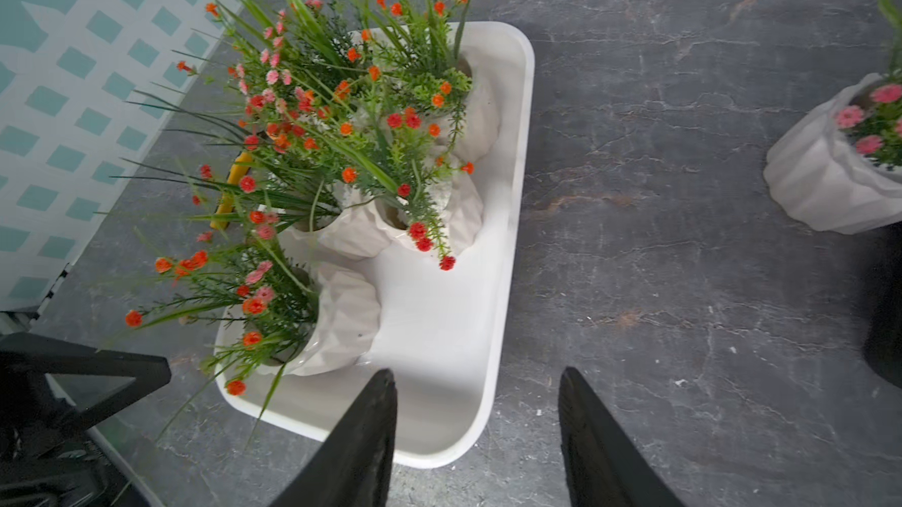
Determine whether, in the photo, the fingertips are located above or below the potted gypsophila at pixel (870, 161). The fingertips appear below the potted gypsophila at pixel (870, 161) in the photo.
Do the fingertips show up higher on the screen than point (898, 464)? Yes.
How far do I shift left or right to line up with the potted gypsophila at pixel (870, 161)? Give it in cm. My estimate is 24.6 cm to the right.
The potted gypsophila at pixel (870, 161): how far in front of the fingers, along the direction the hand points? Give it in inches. I'd say 5.6 in.
